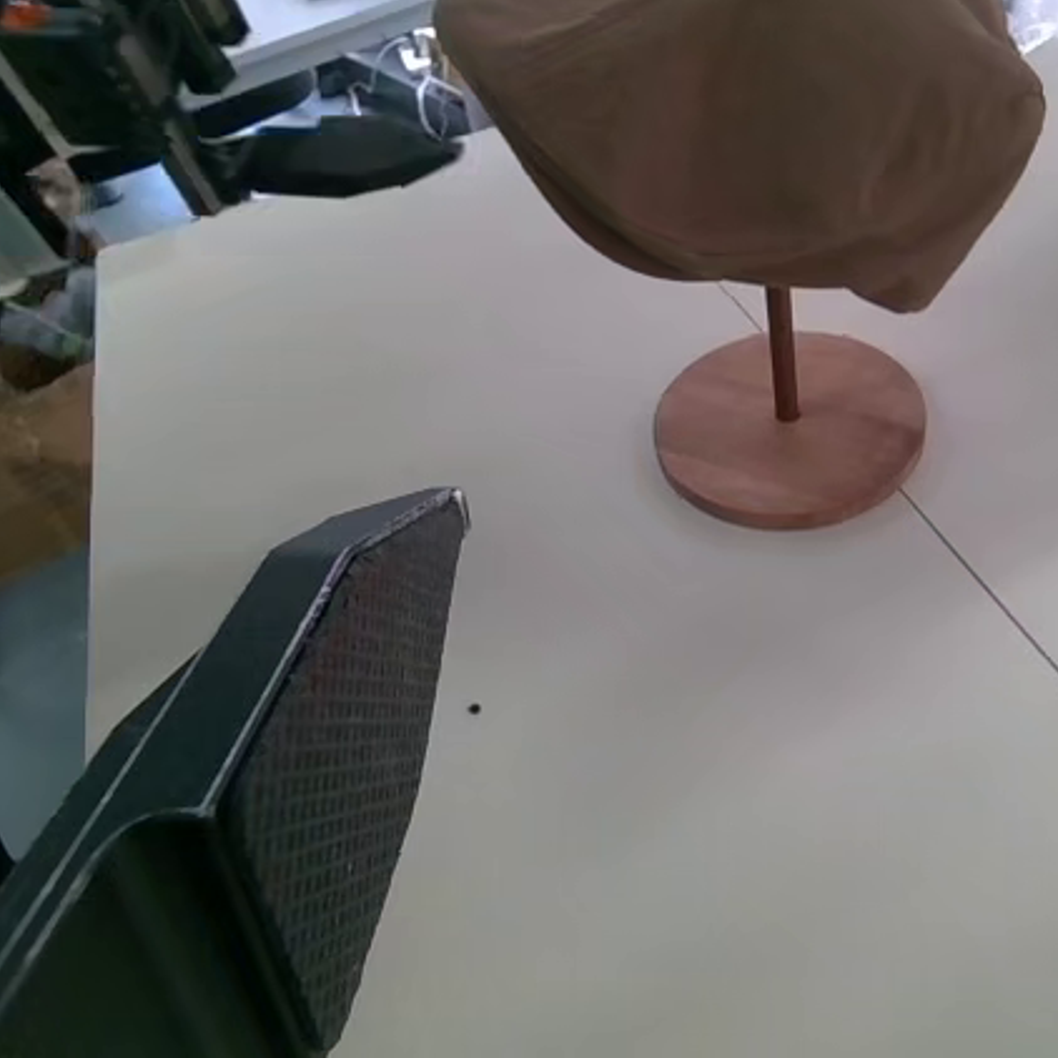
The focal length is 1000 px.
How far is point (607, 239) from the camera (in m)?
0.319
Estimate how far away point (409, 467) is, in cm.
51.7
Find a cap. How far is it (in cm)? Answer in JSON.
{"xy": [743, 71], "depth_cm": 32.2}
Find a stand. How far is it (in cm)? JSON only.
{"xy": [785, 429], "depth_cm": 49.0}
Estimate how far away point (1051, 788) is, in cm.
35.2
